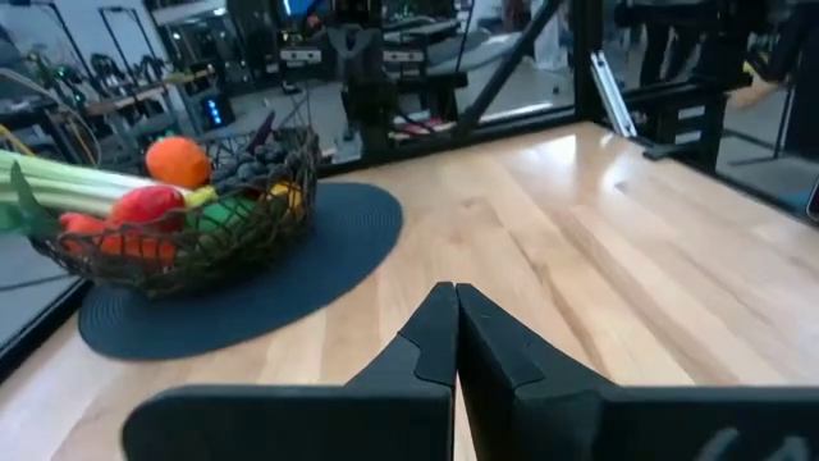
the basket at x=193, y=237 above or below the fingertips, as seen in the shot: Above
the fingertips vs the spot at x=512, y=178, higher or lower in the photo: Lower
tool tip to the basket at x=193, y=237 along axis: 0.242 m
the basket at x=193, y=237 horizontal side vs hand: Left
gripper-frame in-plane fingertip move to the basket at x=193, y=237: Left: 0.203 m / down: 0.071 m
